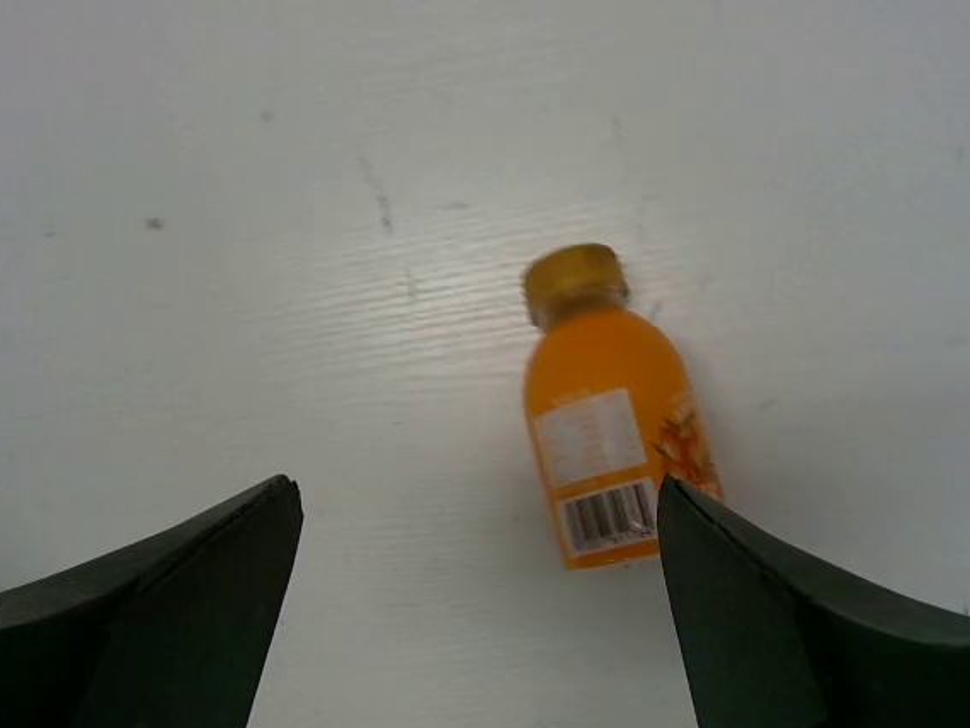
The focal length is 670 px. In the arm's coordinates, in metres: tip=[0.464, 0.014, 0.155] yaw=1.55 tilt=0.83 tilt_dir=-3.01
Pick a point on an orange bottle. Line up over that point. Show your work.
Orange bottle: pixel (610, 398)
Where the gripper would land: (531, 445)
Gap right in the image ≈ 0.029 m
Gap up in the image ≈ 0.019 m
Image right, in the arm's axes = (cos(yaw), sin(yaw)) = (cos(1.55), sin(1.55)) = (0.021, 1.000)
Image up, in the arm's axes = (-sin(yaw), cos(yaw)) = (-1.000, 0.021)
Move = gap right · image right + gap up · image up = 0.029 · (0.021, 1.000) + 0.019 · (-1.000, 0.021) = (-0.018, 0.029) m
Goal = tip + move = (0.464, 0.014) + (-0.018, 0.029) = (0.446, 0.043) m
Distance to move = √((-0.018)² + 0.029²) = 0.034 m
Lined up before moving (within 0.02 m)? 0.034 ≥ 0.02, so no
